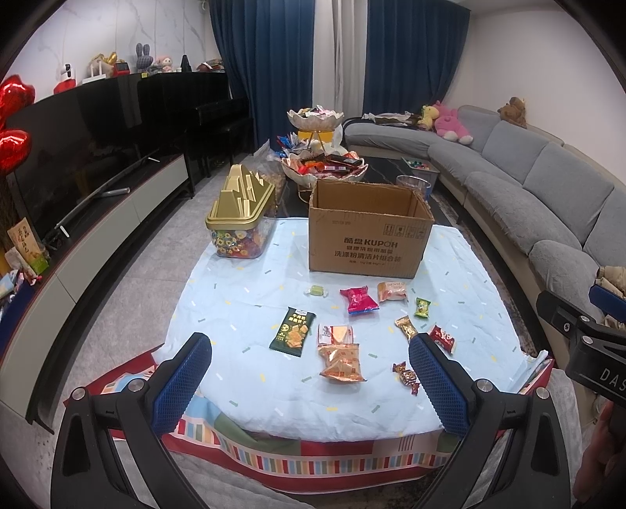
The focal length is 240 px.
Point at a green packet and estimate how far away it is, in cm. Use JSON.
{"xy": [292, 333], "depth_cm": 39.0}
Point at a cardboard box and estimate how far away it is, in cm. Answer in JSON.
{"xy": [364, 228], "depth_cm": 42.4}
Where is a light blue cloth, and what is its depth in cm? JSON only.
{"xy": [233, 301], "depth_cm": 45.1}
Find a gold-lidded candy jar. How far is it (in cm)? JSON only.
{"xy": [240, 221], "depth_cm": 48.4}
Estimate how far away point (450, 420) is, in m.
0.06
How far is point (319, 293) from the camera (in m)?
0.46
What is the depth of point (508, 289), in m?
0.97
